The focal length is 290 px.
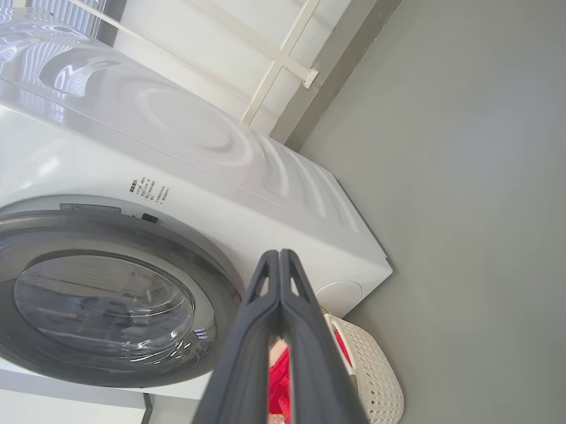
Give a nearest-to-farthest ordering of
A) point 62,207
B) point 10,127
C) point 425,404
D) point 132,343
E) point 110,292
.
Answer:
point 10,127, point 62,207, point 425,404, point 110,292, point 132,343

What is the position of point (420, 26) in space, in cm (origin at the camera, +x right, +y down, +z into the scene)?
(36.1, -48.9, 75.7)

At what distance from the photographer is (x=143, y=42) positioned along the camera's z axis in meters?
0.908

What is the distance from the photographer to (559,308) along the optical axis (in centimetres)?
32.4

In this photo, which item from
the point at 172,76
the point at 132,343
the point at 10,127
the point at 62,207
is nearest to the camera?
the point at 10,127

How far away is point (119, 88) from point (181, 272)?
1.072 feet

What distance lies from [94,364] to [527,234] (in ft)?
2.500

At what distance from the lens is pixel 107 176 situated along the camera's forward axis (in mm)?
335

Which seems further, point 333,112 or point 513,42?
point 333,112

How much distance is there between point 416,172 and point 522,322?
12.78 inches

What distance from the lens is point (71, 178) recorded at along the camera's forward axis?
0.331 m

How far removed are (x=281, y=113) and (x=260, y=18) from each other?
325 millimetres

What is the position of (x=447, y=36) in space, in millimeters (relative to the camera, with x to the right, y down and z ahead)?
(376, -404, 661)

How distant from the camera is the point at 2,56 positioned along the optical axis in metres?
0.342

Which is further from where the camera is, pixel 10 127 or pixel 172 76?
pixel 172 76

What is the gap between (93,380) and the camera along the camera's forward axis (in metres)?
0.538

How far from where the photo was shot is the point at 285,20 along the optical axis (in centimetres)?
96.7

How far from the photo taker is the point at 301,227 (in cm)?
45.8

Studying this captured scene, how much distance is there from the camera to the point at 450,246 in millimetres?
471

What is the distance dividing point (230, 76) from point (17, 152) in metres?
0.823

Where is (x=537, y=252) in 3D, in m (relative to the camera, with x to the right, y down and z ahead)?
(0.317, 0.050, 0.364)

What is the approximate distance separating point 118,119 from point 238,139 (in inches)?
9.89

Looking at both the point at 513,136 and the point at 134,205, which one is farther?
the point at 513,136
